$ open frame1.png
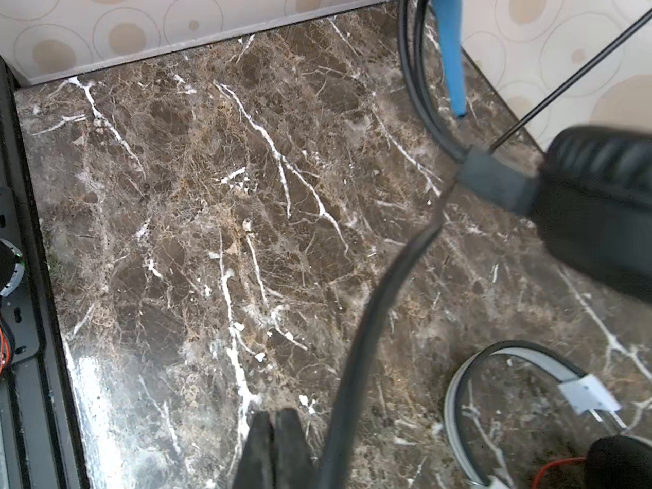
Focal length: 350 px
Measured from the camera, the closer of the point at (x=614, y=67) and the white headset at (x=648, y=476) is the white headset at (x=648, y=476).
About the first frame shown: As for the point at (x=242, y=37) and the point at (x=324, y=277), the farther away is the point at (x=242, y=37).
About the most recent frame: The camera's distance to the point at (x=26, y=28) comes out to 16.4 inches.
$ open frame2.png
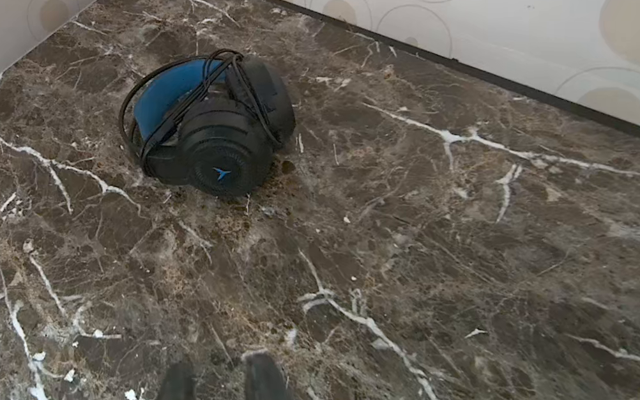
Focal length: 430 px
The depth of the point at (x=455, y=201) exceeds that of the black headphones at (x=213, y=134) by 3.1 inches.
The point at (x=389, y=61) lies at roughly 22.4 inches from the camera.
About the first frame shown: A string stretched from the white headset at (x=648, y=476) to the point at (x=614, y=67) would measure 17.8 inches.
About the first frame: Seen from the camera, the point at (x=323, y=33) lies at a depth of 22.9 inches.
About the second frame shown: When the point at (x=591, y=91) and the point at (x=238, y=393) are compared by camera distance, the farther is the point at (x=591, y=91).
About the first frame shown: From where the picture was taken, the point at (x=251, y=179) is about 17.9 inches away.
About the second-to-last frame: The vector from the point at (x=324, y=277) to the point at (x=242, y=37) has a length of 15.5 inches.
